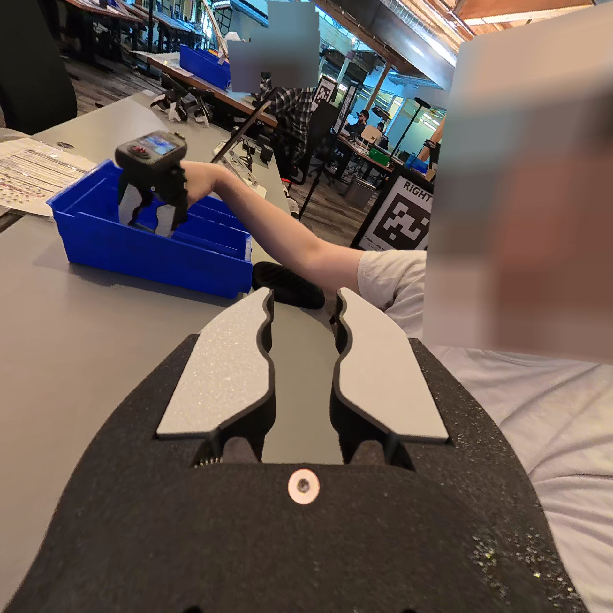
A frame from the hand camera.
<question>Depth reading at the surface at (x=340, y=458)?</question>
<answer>37.4 centimetres or so.</answer>
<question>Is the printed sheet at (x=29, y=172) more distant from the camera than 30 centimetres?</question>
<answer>yes</answer>
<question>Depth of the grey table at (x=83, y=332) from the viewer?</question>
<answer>Approximately 34.1 centimetres.</answer>
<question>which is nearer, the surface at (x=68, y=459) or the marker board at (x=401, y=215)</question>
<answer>I'd say the surface at (x=68, y=459).</answer>
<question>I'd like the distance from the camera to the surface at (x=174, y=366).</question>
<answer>Depth: 8.0 centimetres.</answer>
